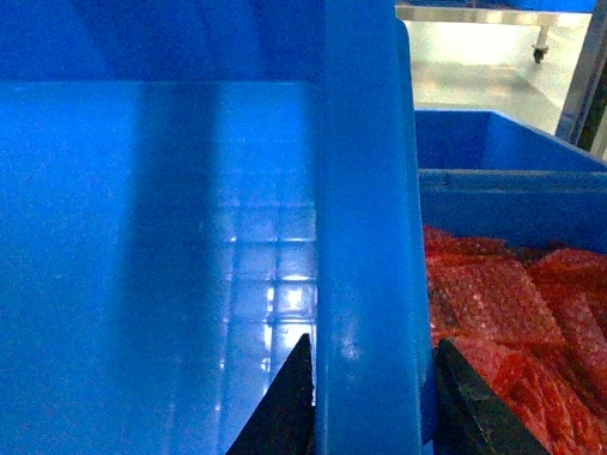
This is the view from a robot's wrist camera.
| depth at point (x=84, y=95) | 30.2 cm |
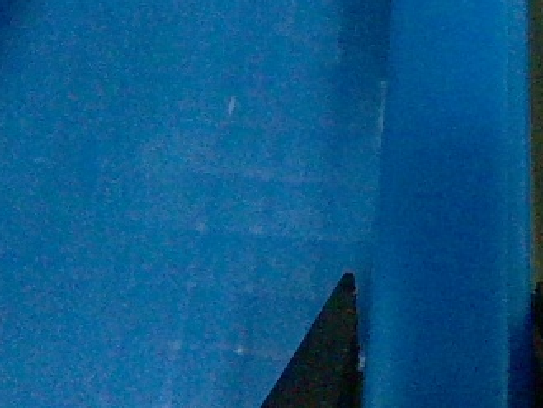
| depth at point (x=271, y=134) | 26.1 cm |
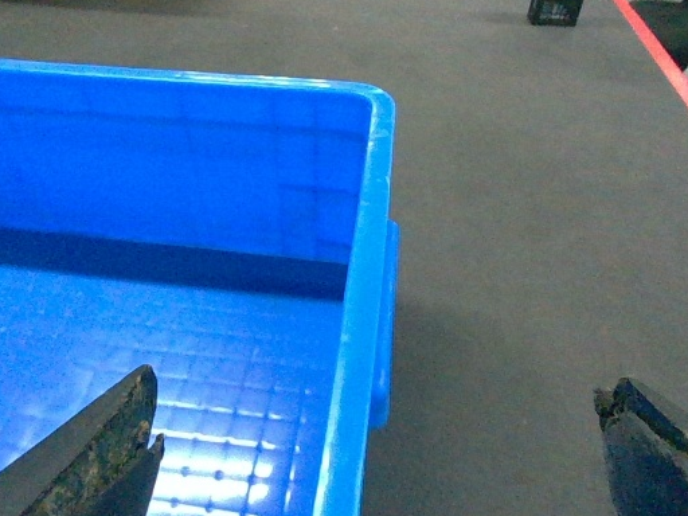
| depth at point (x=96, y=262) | 44.7 cm |
